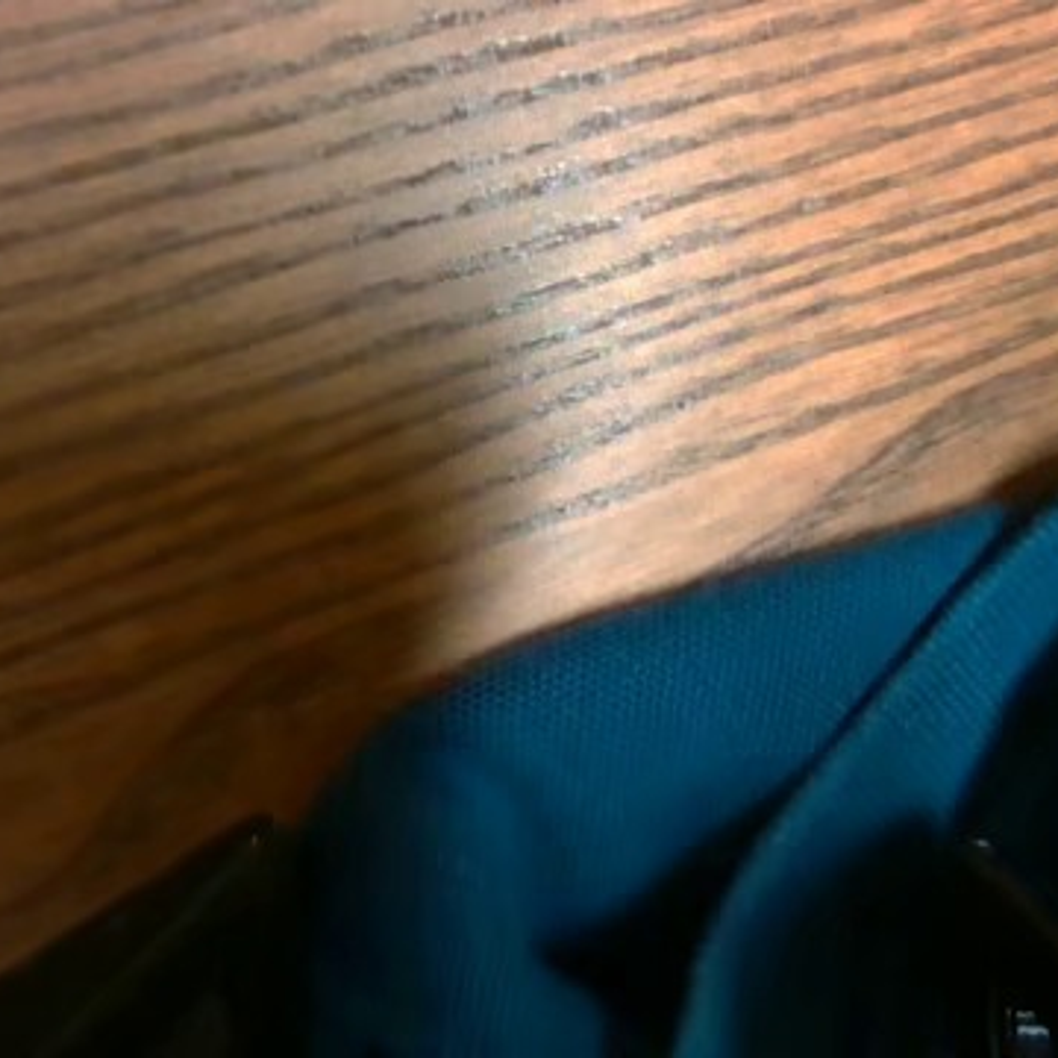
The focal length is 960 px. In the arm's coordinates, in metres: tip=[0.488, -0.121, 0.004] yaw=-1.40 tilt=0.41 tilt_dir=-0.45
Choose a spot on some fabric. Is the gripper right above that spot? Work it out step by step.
Fabric: pixel (792, 753)
Going straight down, the gripper lands at: (605, 843)
Error right in the picture ≈ 0.022 m
Error up in the picture ≈ 0.008 m
Picture right, in the arm's axes = (cos(yaw), sin(yaw)) = (cos(-1.40), sin(-1.40)) = (0.170, -0.985)
Picture up, in the arm's axes = (-sin(yaw), cos(yaw)) = (0.985, 0.170)
Move = error right × picture right + error up × picture up = 0.022 × (0.170, -0.985) + 0.008 × (0.985, 0.170) = (0.012, -0.020) m
New position = tip + move = (0.488, -0.121) + (0.012, -0.020) = (0.500, -0.141) m
Length of the move = √(0.012² + (-0.020)²) = 0.023 m
Lined up (within 0.02 m)? 0.023 ≥ 0.02, so no
